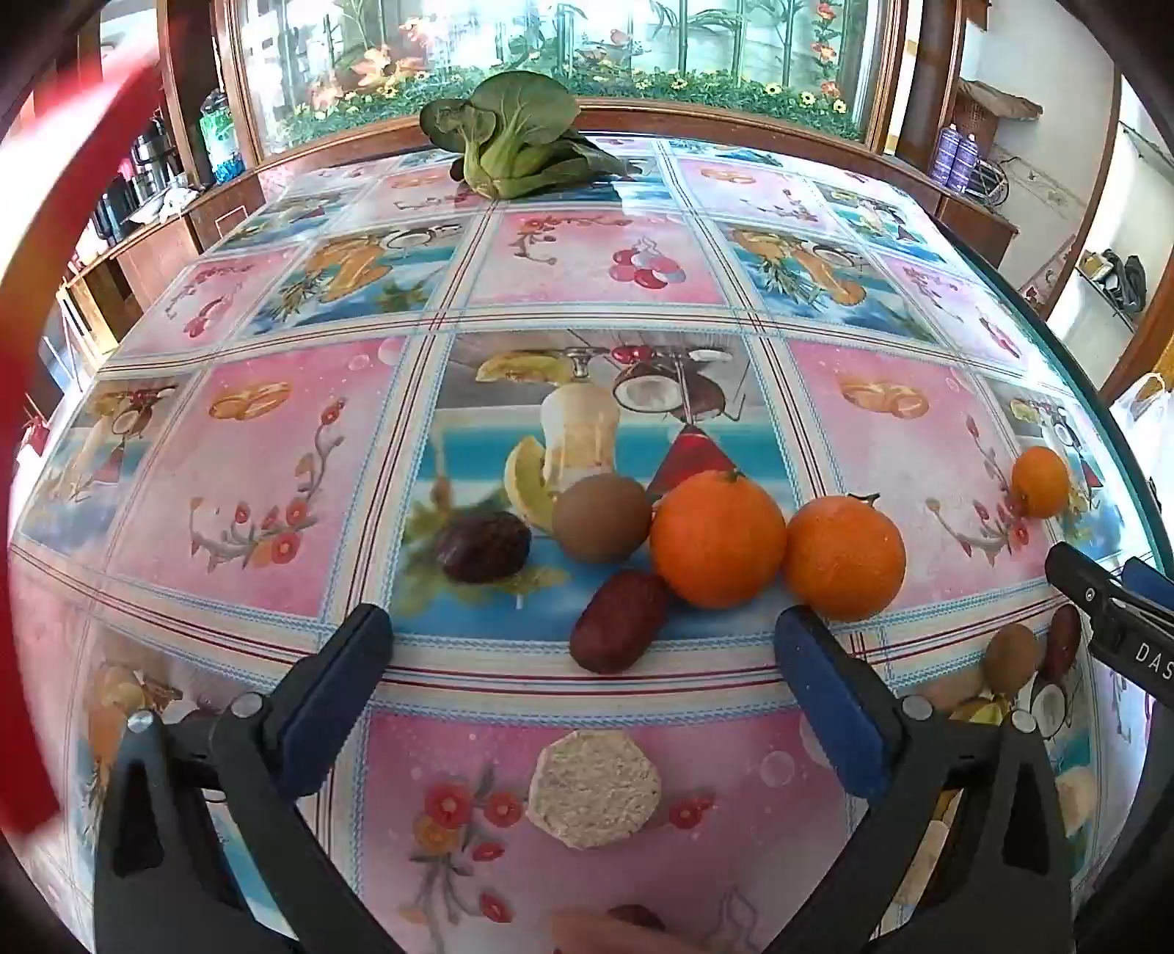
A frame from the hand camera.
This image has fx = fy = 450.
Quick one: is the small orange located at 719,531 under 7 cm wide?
Yes
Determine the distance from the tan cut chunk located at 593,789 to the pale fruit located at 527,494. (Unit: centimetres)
About 8.5 cm.
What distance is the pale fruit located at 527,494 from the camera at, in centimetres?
The camera is 13.5 cm from the pale fruit located at 527,494.
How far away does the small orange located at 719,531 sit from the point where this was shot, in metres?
It's roughly 0.098 m from the lens.
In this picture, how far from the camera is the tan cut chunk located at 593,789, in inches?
Maybe 3.0 in.
